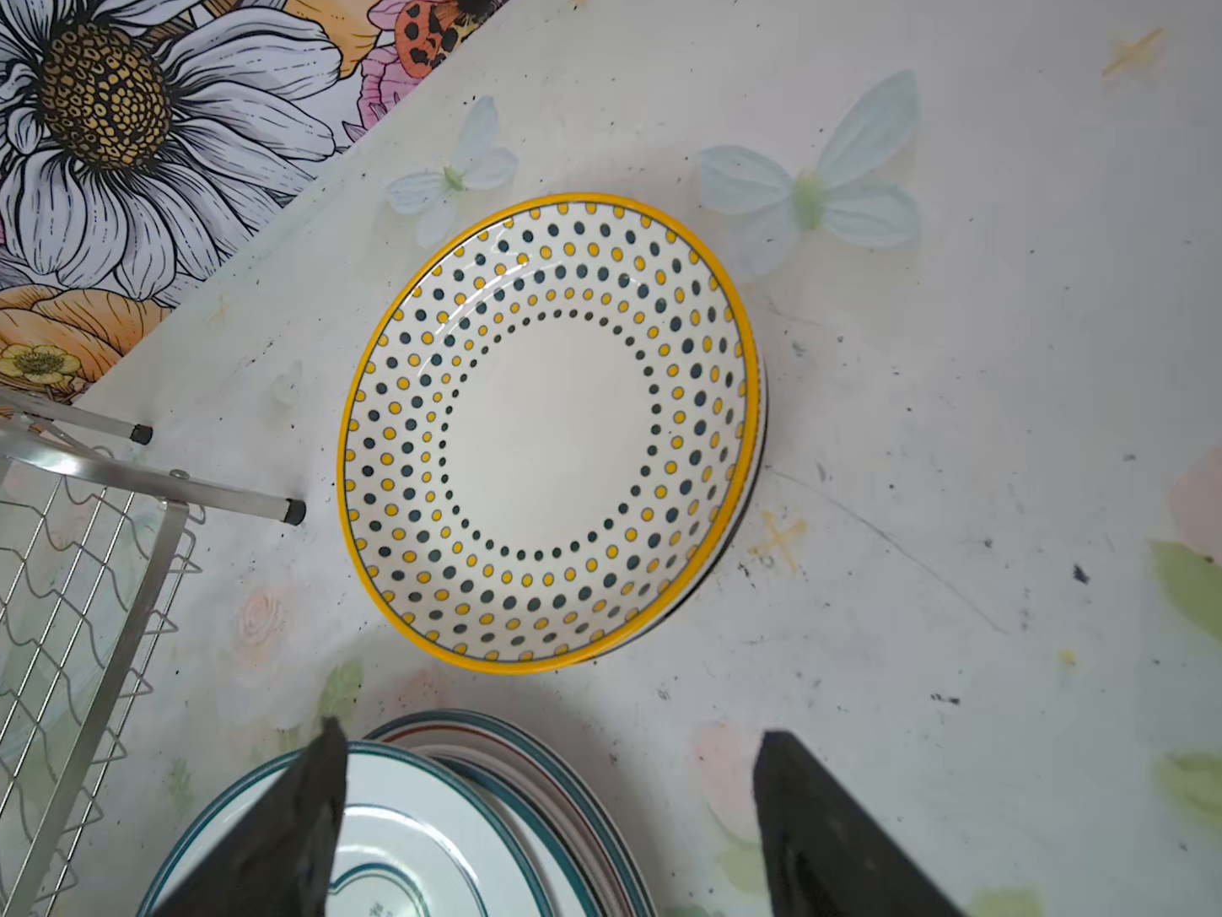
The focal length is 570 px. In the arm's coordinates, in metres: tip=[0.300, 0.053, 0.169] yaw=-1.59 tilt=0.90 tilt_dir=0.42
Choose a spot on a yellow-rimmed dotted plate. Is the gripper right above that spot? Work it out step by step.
Yellow-rimmed dotted plate: at (552, 434)
Going straight down, the gripper lands at: (746, 687)
Gap right in the picture: about -0.080 m
Gap up in the picture: about 0.108 m
Picture right, in the arm's axes = (cos(yaw), sin(yaw)) = (cos(-1.59), sin(-1.59)) = (-0.019, -1.000)
Picture up, in the arm's axes = (-sin(yaw), cos(yaw)) = (1.000, -0.019)
Move = gap right * picture right + gap up * picture up = -0.080 * (-0.019, -1.000) + 0.108 * (1.000, -0.019) = (0.110, 0.078) m
Goal = tip + move = (0.300, 0.053) + (0.110, 0.078) = (0.410, 0.131) m
Distance to move = sqrt(0.110^2 + 0.078^2) = 0.135 m
Lined up (within 0.02 m)? 0.135 >= 0.02, so no
